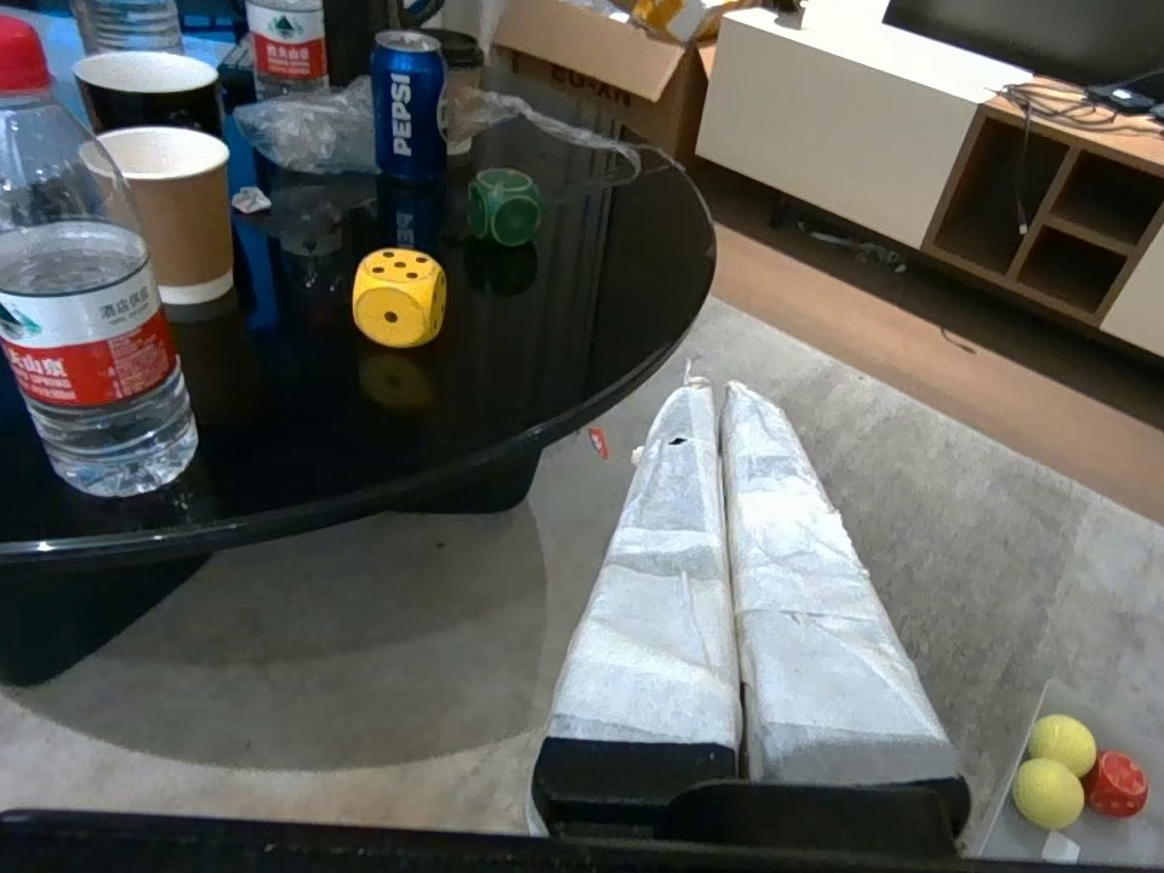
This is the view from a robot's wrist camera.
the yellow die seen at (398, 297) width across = 5.8 cm
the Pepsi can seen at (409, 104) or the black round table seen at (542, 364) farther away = the Pepsi can
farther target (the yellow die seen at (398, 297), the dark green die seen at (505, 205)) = the dark green die
